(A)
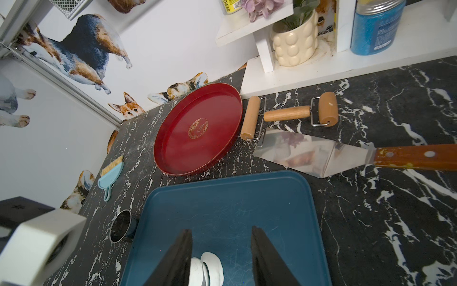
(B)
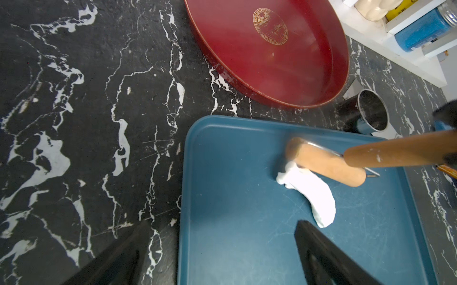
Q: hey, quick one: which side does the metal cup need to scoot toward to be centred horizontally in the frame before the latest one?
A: right
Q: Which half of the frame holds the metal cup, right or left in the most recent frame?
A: right
